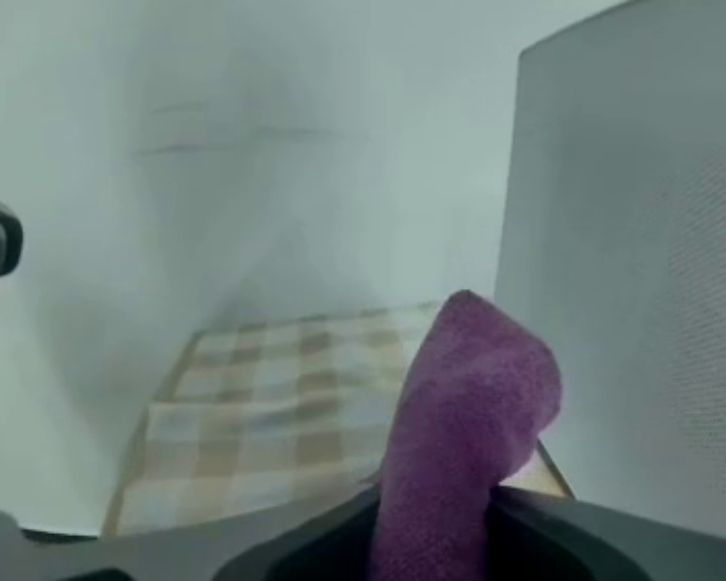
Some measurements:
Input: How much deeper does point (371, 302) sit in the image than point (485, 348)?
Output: 40.9 cm
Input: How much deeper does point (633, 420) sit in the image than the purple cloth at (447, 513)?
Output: 2.5 cm
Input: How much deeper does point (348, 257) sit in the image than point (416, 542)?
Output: 41.9 cm
